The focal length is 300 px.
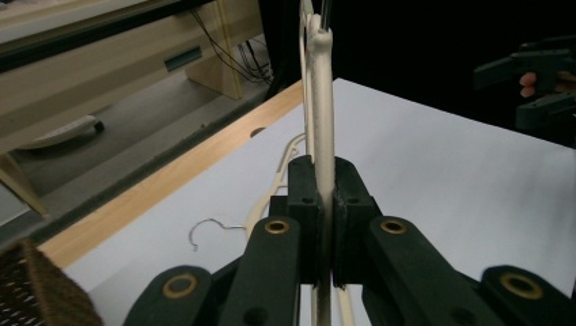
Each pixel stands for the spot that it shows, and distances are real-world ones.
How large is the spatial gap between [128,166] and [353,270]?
1644mm

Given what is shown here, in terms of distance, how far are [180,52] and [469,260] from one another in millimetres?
1514

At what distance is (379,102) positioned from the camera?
62.0 centimetres

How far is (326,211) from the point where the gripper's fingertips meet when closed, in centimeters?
2.7

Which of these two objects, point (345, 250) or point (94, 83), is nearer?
point (345, 250)

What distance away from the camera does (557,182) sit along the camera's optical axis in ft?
1.39

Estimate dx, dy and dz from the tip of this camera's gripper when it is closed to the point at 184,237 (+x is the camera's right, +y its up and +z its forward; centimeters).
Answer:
(-15.9, -9.9, 30.8)

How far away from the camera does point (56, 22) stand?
1048 mm

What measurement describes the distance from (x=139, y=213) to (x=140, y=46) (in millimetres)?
1122

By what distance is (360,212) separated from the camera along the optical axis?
0.08 meters

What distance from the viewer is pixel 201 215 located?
1.466 feet

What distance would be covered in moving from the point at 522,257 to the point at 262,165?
381 millimetres

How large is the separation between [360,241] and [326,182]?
19 millimetres

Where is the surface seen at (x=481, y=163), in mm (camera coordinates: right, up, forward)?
(307, -1, 466)

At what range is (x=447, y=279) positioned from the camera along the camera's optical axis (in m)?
0.05

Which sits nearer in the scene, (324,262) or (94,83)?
(324,262)

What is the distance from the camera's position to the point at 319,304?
0.293 feet

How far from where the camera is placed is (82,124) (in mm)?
1652

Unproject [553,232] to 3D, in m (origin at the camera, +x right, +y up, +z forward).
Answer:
(0.333, -0.088, 0.368)

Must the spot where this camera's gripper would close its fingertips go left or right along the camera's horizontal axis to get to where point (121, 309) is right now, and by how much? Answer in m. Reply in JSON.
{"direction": "left", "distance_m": 0.211}

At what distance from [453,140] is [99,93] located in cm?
138.6

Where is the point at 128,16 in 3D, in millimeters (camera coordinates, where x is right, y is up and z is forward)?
(-522, 476, 953)

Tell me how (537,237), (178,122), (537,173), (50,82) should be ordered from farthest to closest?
(178,122)
(50,82)
(537,173)
(537,237)

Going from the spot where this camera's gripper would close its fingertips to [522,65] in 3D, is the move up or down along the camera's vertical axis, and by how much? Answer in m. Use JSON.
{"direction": "up", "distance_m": 0.112}

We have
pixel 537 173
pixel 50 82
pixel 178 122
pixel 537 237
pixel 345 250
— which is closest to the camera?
pixel 345 250

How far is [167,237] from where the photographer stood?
42.4cm

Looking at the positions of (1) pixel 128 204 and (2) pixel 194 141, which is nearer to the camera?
(1) pixel 128 204
